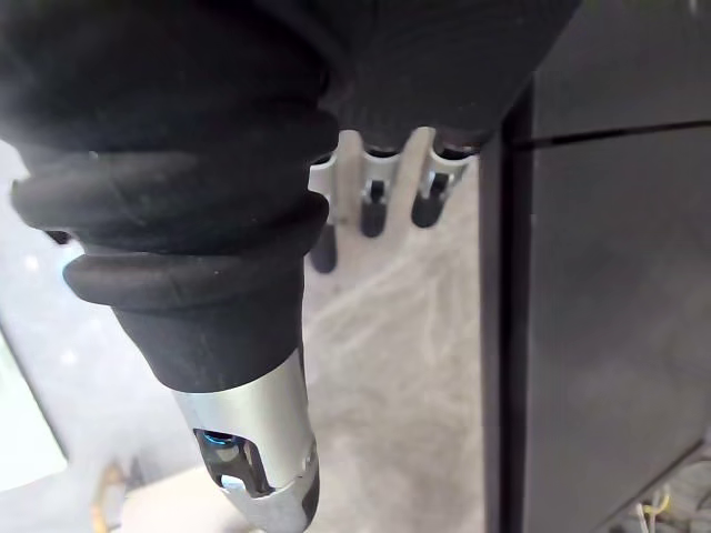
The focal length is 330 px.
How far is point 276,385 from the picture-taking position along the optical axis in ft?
0.233

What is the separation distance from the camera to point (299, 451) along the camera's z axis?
8.0 centimetres

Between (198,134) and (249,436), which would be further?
(249,436)

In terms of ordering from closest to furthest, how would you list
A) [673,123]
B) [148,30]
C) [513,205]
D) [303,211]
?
[148,30]
[303,211]
[513,205]
[673,123]

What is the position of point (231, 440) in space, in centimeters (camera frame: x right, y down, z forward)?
(-2.4, 3.3, 7.1)

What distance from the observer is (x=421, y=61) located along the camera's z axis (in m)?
0.062

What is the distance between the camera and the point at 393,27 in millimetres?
53

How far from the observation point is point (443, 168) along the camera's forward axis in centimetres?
13.2

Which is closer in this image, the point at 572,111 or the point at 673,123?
the point at 572,111

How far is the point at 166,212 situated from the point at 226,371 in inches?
1.29

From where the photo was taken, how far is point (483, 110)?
0.266ft

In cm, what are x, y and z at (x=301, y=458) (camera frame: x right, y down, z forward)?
(-1.1, 4.2, 8.1)

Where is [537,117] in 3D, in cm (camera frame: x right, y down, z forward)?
(11.9, -10.4, 21.0)

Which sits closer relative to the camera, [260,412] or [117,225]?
[117,225]

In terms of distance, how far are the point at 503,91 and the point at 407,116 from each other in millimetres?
22

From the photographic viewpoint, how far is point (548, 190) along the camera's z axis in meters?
0.228

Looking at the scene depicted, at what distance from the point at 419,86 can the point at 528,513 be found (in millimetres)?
363

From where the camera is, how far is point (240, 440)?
71mm

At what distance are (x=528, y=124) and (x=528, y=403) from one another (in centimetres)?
20.4

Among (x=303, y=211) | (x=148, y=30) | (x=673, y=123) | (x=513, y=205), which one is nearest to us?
(x=148, y=30)

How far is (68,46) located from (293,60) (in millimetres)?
27

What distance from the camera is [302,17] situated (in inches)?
1.74
